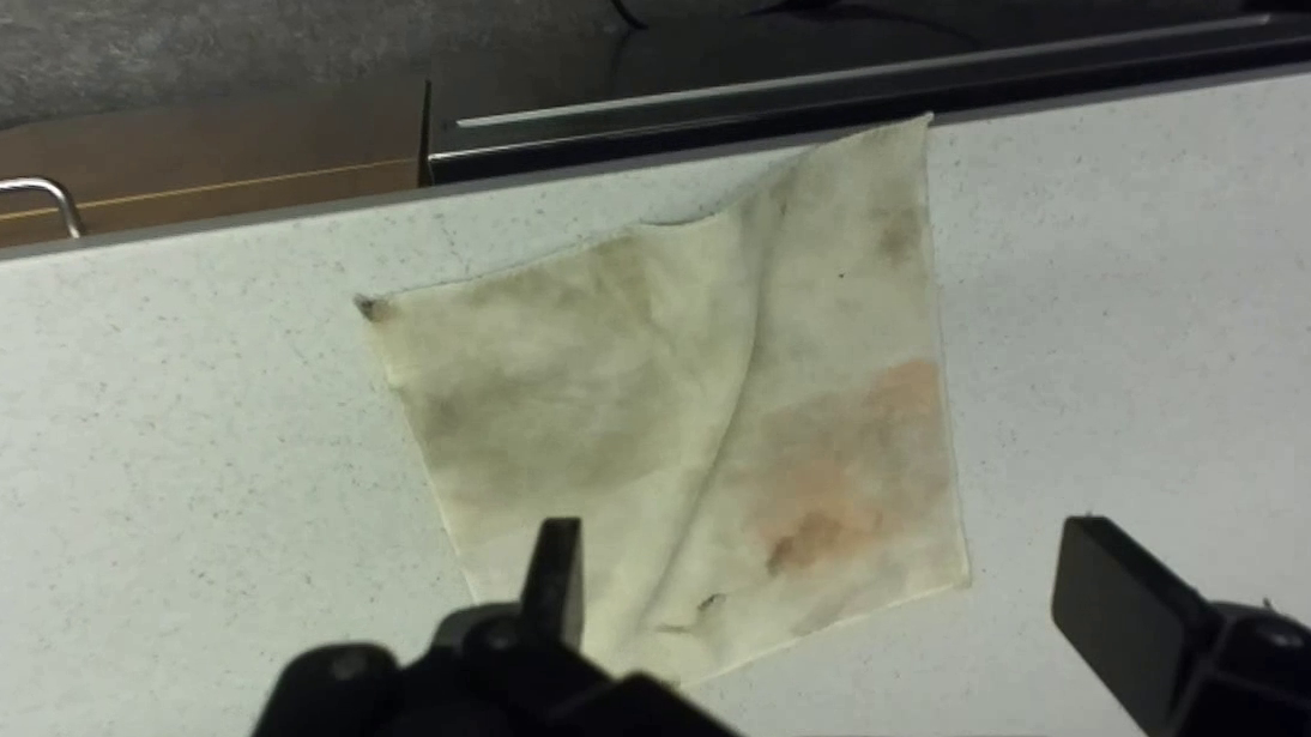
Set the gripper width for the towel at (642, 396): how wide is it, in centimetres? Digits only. 27.7
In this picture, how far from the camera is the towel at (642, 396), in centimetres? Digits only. 44.4
